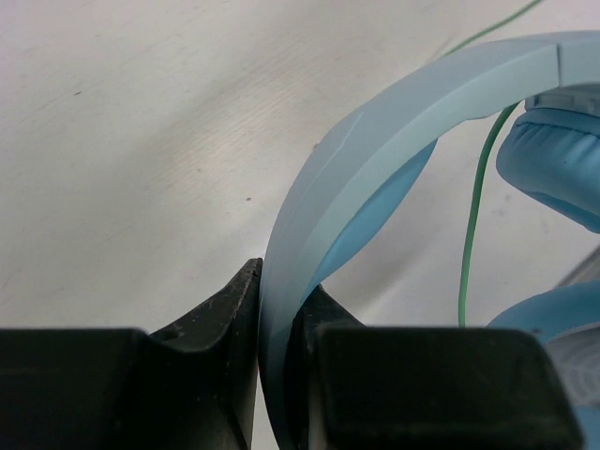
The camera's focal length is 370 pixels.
Of the two, the spot at pixel (356,87) and the spot at pixel (542,99), the one nearest the camera is the spot at pixel (542,99).
The real-world distance between the spot at pixel (526,231) and the spot at pixel (457,169) is approximately 9.7cm.
From the camera's viewpoint, the farther of the spot at pixel (124,93) and the spot at pixel (374,322) is the spot at pixel (374,322).
Looking at the spot at pixel (526,231) and the spot at pixel (292,96), what sits nearer the lens is the spot at pixel (292,96).
The distance between the lens and the spot at pixel (457,169) is 32.8cm.
A string stretched from the spot at pixel (542,99) to the spot at pixel (124,93) would measure 25.5cm.
